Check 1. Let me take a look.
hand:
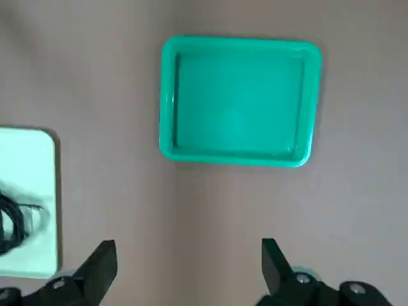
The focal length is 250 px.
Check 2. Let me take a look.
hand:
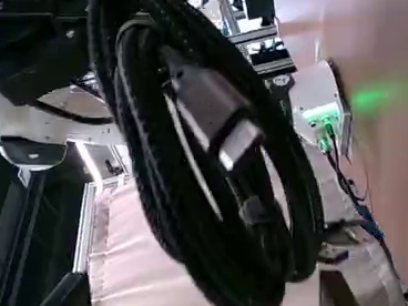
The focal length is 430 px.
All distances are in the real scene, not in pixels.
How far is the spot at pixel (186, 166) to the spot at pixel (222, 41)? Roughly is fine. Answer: 4 cm
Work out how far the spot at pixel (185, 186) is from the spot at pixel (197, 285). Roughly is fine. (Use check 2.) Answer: 3 cm
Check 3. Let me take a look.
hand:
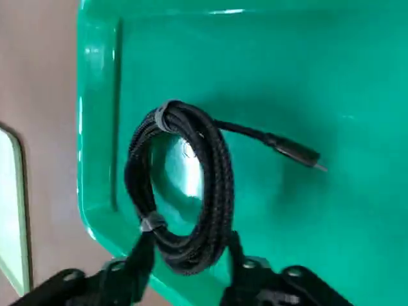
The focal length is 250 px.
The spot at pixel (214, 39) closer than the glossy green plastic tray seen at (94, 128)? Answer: Yes
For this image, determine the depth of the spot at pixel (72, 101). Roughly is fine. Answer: 33 cm
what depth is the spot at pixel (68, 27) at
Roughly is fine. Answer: 31 cm
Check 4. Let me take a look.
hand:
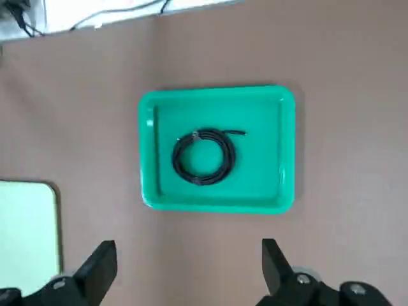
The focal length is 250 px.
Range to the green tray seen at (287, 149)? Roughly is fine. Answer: 51 cm
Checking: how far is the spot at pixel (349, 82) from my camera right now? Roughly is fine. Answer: 49 cm
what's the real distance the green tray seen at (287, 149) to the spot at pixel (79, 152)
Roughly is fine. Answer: 50 cm
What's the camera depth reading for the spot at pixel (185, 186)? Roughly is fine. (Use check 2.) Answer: 14 cm
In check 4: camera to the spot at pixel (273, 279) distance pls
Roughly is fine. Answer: 11 cm
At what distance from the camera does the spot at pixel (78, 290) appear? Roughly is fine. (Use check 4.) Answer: 9 cm
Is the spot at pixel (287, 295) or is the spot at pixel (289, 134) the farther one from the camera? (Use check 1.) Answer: The spot at pixel (289, 134)
